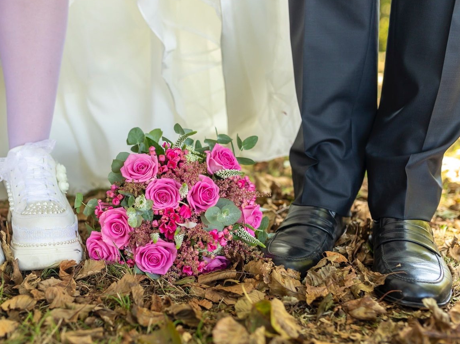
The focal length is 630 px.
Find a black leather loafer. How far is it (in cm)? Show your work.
Position in the image: (410, 262)
Opposite edges: (384, 218), (439, 306)
Apparent span = √((439 − 384)² + (306 − 218)²) = 104 px
Actual span ≈ 13.5 cm
Depth = focal length × actual span ÷ apparent span = 630 × 13.5 ÷ 104 = 81.8 cm
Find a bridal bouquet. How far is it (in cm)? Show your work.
Position in the image: (178, 206)
Opposite edges: (79, 210), (263, 195)
Apparent span = √((263 − 79)² + (210 − 195)²) = 185 px
Actual span ≈ 24.6 cm
Depth = focal length × actual span ÷ apparent span = 630 × 24.6 ÷ 185 = 83.8 cm
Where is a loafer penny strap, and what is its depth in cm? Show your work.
Position in the image: (406, 237)
Opposite edges: (379, 234), (434, 240)
Apparent span = √((434 − 379)² + (240 − 234)²) = 55 px
Actual span ≈ 7.6 cm
Depth = focal length × actual span ÷ apparent span = 630 × 7.6 ÷ 55 = 87.1 cm
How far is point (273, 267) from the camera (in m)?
0.85
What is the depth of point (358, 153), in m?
0.95
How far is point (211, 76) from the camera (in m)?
1.20
